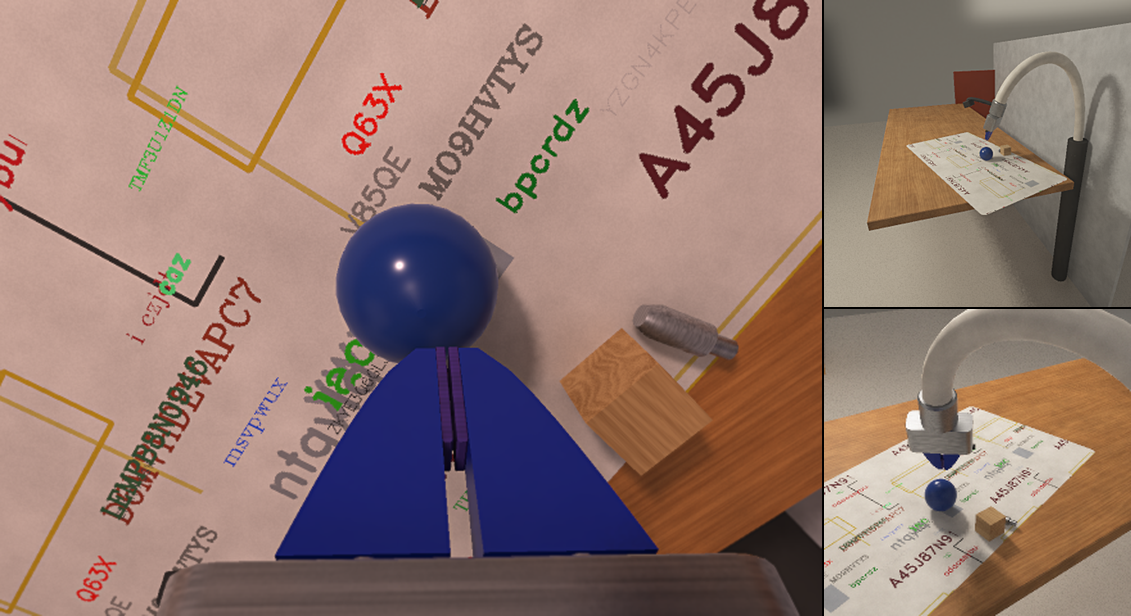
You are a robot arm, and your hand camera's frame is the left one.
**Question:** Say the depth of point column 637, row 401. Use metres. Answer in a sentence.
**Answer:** Measured from the camera, point column 637, row 401 is 0.210 metres away.

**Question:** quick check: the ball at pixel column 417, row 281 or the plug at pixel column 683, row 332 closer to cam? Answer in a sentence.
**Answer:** Between the ball at pixel column 417, row 281 and the plug at pixel column 683, row 332, the one closer to the camera is the ball.

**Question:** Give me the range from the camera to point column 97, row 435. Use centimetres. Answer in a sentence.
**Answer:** Point column 97, row 435 has a depth from the camera of 24.5 centimetres.

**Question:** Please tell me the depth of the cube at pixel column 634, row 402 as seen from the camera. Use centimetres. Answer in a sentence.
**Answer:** The distance between the lens and the cube at pixel column 634, row 402 is 21.0 centimetres.

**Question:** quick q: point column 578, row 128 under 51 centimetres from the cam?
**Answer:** yes

